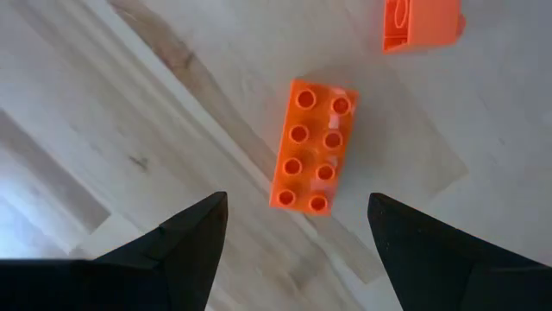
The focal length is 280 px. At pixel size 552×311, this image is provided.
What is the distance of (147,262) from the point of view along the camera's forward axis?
2.24 inches

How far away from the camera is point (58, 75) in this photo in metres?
0.150

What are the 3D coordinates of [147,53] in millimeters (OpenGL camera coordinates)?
(-69, 55, -146)

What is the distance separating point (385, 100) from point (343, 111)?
3.6cm

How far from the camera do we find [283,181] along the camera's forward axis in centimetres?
13.5

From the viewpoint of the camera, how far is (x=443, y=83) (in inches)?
5.71

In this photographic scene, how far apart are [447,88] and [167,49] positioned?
14.8 cm

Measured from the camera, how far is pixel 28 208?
0.168 m

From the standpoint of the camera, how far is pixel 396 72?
14.5 centimetres

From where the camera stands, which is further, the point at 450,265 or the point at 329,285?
the point at 329,285

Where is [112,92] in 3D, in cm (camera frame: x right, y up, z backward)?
(-9.0, 3.6, -15.1)

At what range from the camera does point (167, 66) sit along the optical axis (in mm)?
147

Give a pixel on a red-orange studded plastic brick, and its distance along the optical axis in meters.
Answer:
(312, 148), 0.131 meters

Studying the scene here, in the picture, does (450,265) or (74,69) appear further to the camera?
(74,69)

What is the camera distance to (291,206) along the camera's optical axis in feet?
0.443

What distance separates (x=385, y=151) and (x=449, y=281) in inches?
3.80

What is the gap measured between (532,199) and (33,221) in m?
0.297

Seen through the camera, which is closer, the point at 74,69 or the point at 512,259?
the point at 512,259
